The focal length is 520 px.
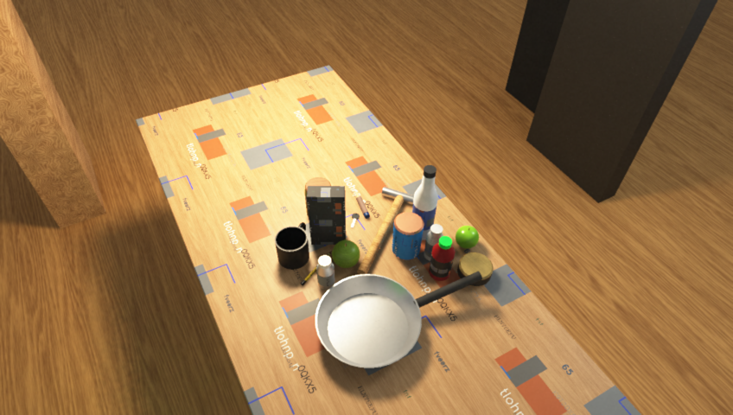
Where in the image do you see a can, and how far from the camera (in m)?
[407, 235], 1.266 m

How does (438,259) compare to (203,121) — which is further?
(203,121)

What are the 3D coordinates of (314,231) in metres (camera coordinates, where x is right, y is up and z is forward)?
(-0.134, -0.061, 1.331)

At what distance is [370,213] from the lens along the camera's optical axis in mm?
1451

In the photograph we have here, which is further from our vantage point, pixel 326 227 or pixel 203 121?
pixel 203 121

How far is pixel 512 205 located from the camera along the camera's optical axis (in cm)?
236.9

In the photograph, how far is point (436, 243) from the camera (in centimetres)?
128.8

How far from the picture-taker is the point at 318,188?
125.6 centimetres

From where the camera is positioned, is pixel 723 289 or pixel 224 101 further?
pixel 723 289

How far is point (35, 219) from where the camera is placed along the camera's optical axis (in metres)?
2.269

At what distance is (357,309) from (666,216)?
5.797ft

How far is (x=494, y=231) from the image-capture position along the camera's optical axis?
89.09 inches

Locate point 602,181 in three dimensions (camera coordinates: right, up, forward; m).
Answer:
(1.051, 0.113, 2.311)

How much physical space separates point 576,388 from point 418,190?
0.564 m

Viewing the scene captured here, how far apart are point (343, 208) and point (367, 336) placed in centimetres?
30.9

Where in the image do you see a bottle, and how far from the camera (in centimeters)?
(432, 239), 128.6 centimeters

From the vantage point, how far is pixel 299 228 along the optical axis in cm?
131.3

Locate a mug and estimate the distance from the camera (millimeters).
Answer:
(290, 242), 1359 millimeters

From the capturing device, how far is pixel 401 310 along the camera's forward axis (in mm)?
1236

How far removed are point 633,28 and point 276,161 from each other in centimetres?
140.3
